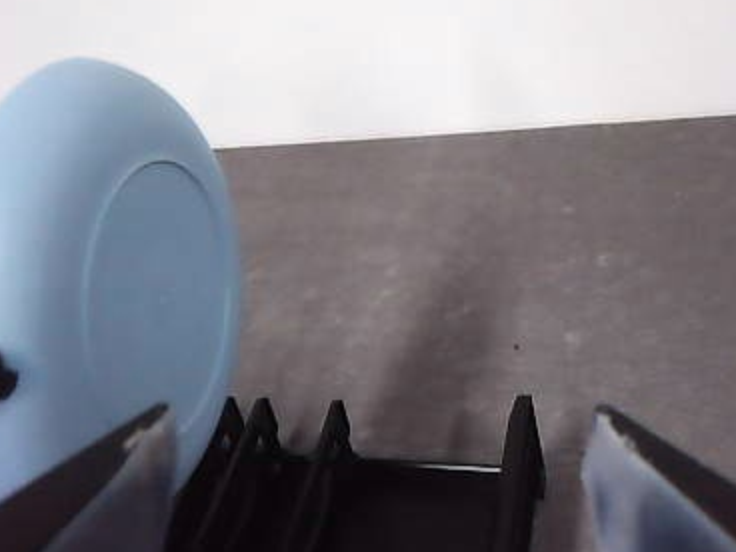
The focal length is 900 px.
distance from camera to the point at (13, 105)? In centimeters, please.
33.7 cm.

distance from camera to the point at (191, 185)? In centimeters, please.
40.5 cm.

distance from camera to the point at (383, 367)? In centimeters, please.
64.8 cm.

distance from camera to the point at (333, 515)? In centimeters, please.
54.4 cm.

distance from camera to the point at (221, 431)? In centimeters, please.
53.3 cm.

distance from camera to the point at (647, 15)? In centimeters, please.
76.2 cm.

